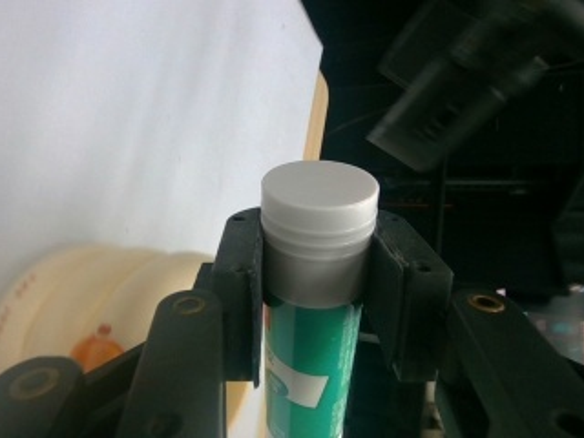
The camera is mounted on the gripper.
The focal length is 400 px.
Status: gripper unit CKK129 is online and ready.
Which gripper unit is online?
CKK129
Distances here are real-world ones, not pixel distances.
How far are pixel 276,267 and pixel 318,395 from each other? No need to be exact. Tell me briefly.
Close to 0.04 meters.
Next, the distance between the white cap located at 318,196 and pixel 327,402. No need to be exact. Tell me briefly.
Straight line: 0.06 meters.
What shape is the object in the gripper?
A cylinder
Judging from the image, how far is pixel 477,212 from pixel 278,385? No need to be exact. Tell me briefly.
Estimated: 1.81 meters.
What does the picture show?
A black gripper holds a green tube with a white cap near a white surface, with a blurry cream-coloured object at the left and a dark background.
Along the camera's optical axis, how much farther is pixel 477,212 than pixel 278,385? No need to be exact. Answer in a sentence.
Pixel 477,212 is farther by 1.63 meters.
